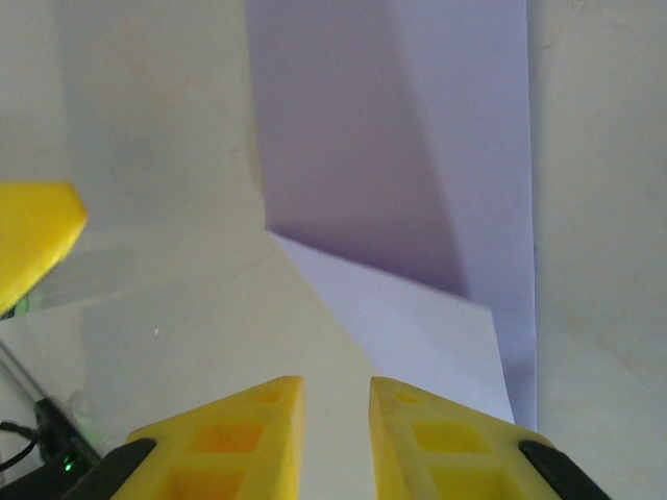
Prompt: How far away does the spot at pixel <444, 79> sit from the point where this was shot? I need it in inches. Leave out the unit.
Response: 4.5

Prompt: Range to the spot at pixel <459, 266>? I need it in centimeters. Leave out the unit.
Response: 12.2

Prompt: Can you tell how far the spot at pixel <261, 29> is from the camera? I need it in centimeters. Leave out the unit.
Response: 15.0

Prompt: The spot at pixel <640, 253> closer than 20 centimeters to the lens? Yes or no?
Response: yes

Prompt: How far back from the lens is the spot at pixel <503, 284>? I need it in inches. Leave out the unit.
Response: 4.5

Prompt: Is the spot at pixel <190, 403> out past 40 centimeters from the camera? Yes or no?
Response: no

